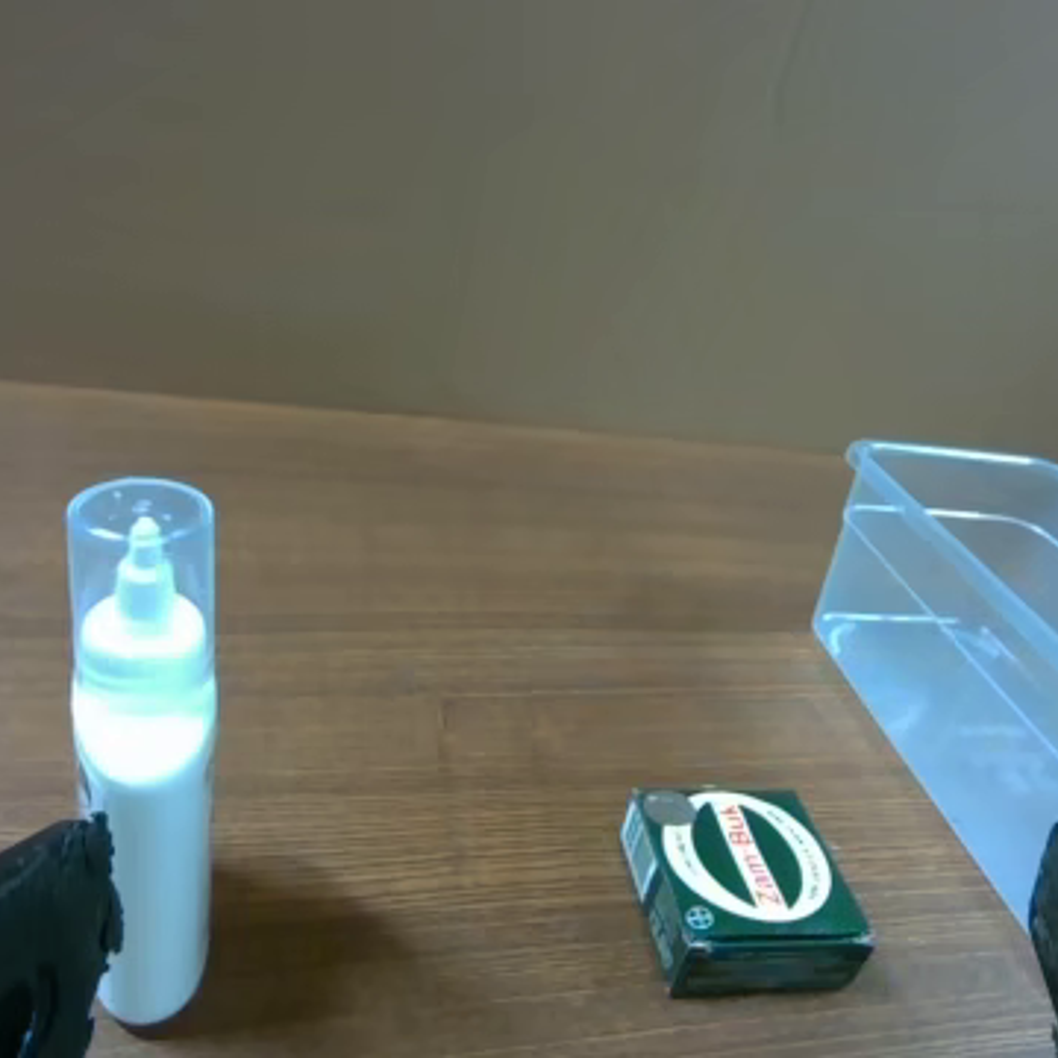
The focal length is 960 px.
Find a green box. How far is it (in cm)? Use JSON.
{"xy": [745, 897], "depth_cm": 29.2}
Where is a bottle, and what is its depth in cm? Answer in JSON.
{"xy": [145, 695], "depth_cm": 19.9}
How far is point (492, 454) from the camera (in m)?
0.59
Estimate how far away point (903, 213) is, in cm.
61.7
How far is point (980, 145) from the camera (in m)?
0.60
